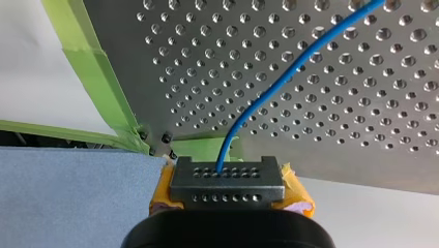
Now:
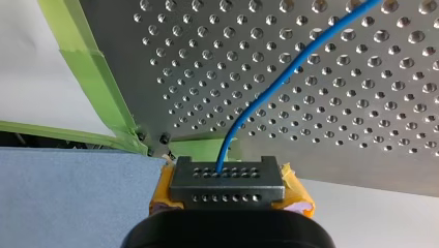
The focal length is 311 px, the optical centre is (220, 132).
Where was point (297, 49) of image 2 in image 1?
[299, 47]
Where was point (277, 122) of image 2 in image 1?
[279, 121]
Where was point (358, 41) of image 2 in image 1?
[360, 40]
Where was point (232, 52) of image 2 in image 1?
[235, 50]
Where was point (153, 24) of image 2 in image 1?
[156, 23]
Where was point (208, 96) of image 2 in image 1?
[210, 95]
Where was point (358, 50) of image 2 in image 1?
[360, 48]
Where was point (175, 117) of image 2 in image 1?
[177, 116]
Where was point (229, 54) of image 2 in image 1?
[231, 52]
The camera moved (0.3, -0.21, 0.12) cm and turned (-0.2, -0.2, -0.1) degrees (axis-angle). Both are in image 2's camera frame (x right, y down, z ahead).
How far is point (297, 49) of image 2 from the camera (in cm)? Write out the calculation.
In image 1: (299, 47)
Lens distortion: small
Corrected for the turn = (299, 47) rotated by (0.2, 0.2, 0.1) degrees = (300, 46)
Shift in x = 300 − 297 = 3 px, too small to triangulate
Depth ≈ 22.8 cm
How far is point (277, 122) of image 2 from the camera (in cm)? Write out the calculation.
In image 1: (279, 121)
Lens distortion: small
Corrected for the turn = (279, 121) rotated by (0.2, 0.2, 0.1) degrees = (280, 120)
Shift in x = 280 − 277 = 3 px, too small to triangulate
Depth ≈ 29.1 cm
